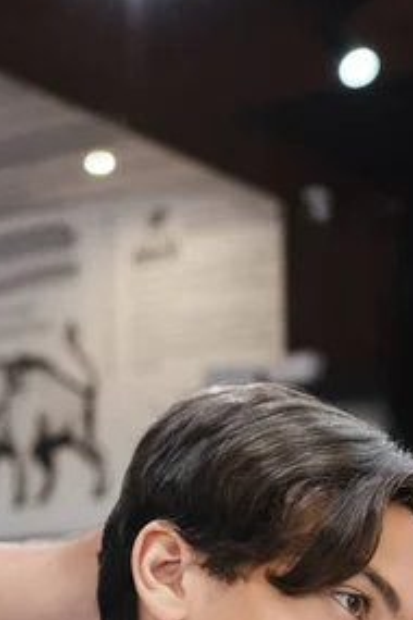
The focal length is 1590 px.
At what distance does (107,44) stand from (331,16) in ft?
2.42

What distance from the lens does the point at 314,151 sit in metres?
5.45

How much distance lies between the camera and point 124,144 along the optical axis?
5044mm

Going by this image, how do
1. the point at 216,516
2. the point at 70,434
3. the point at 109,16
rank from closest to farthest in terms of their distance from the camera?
the point at 216,516 < the point at 109,16 < the point at 70,434

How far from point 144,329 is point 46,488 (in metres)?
0.63

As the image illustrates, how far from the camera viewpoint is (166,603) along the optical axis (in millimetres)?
1316

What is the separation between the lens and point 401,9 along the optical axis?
4838 mm

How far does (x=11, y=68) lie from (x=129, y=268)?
109 centimetres

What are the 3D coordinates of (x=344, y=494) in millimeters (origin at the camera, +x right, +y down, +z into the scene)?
(111, 148, 1270)

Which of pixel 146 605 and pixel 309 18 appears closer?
pixel 146 605

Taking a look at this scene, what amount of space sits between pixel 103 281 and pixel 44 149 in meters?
0.57

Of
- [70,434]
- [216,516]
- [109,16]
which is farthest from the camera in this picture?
[70,434]

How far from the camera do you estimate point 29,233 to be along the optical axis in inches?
216

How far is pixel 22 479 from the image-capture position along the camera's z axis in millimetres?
5384

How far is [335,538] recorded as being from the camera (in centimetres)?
124

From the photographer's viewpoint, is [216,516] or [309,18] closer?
[216,516]

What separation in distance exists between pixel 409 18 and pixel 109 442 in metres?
1.62

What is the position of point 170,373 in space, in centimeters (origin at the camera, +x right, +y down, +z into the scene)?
(-12, 21, 527)

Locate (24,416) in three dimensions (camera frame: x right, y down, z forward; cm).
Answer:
(-62, 36, 541)

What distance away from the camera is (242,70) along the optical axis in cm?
491

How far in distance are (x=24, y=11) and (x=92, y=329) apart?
141 centimetres

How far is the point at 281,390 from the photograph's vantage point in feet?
4.58

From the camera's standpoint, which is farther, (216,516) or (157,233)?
(157,233)
